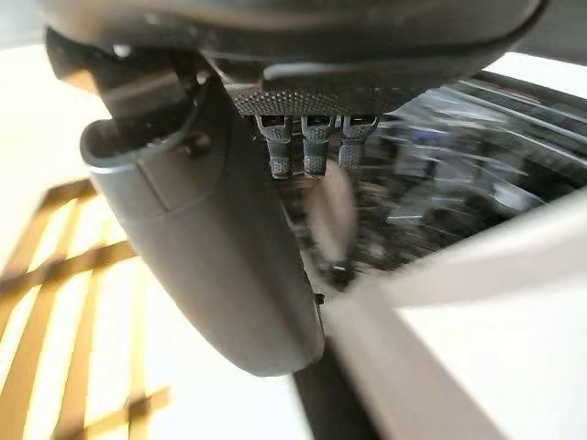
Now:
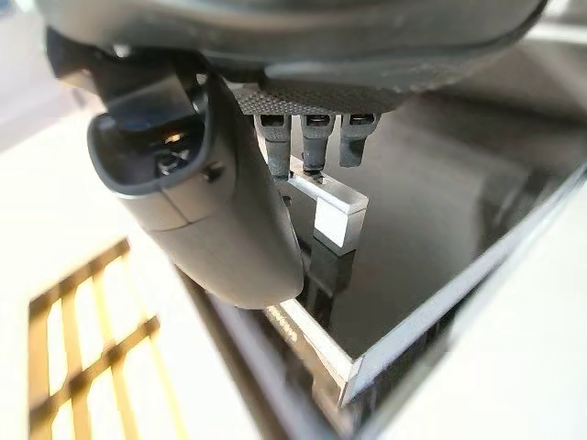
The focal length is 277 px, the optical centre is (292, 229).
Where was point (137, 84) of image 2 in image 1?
on the gripper
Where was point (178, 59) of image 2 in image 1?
on the gripper
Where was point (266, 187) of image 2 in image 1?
on the gripper
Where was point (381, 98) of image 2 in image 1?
on the gripper
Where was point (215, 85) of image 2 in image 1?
on the gripper
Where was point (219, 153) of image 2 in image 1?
on the gripper
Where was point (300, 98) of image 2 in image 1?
on the gripper
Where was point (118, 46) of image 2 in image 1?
on the gripper
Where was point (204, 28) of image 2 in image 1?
on the gripper
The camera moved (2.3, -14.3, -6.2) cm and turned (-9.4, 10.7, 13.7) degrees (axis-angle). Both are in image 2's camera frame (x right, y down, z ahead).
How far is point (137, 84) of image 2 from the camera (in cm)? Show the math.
In image 1: it moves with the camera, so can't triangulate
Depth ≈ 5.0 cm
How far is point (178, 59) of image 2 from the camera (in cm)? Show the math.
In image 1: it moves with the camera, so can't triangulate
Depth ≈ 5.4 cm
